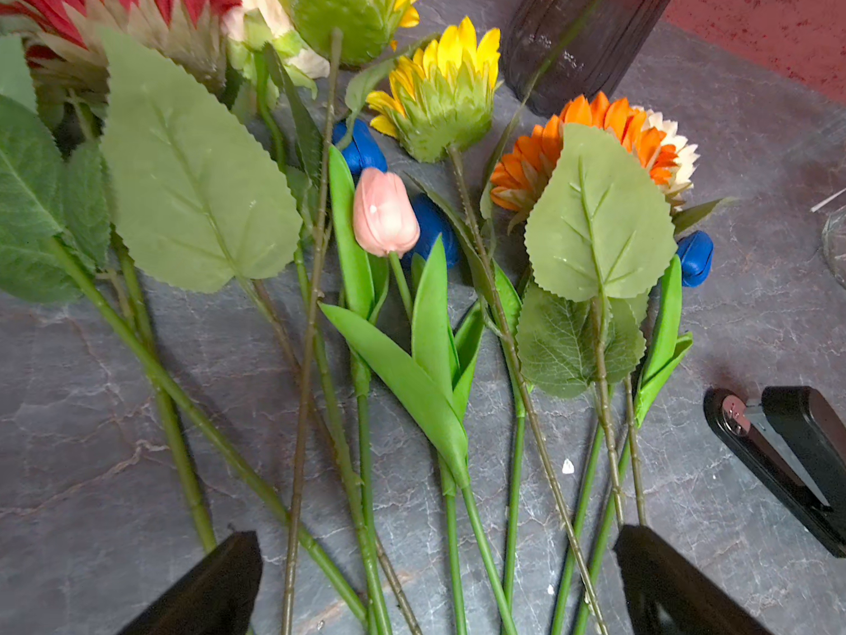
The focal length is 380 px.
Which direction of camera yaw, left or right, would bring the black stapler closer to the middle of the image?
Right
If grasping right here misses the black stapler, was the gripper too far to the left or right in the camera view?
Left
